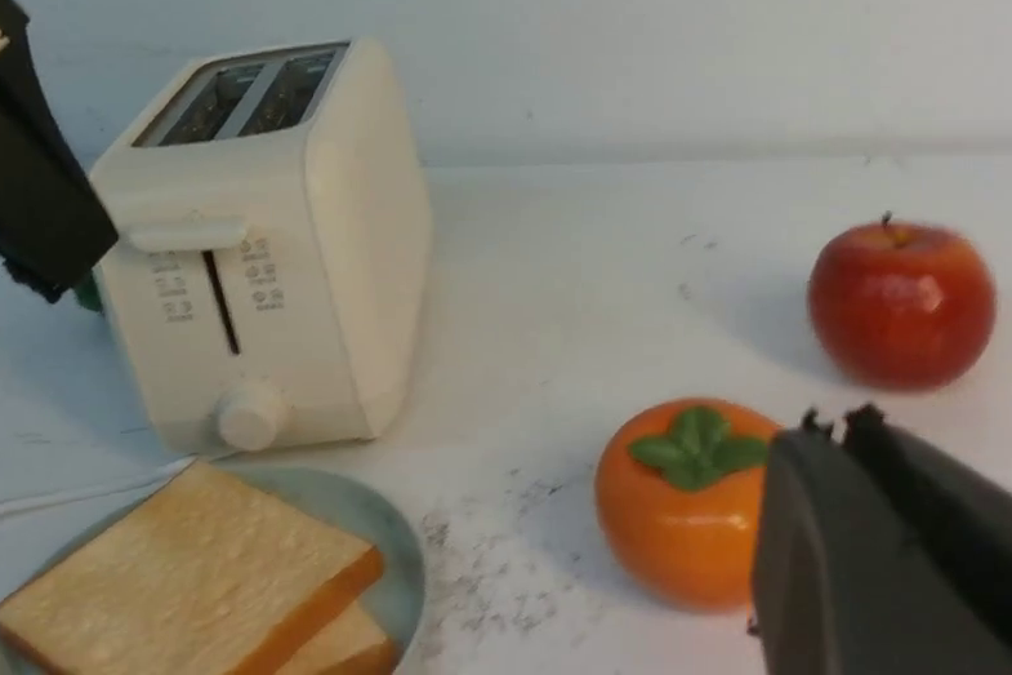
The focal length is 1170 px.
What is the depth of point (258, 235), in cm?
53.2
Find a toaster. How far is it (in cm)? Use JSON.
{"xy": [259, 176], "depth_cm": 51.8}
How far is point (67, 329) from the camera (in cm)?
77.7
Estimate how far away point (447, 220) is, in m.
0.868
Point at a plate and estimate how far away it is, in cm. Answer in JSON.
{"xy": [329, 496], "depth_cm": 55.4}
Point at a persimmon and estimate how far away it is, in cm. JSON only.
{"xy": [678, 473], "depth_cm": 44.8}
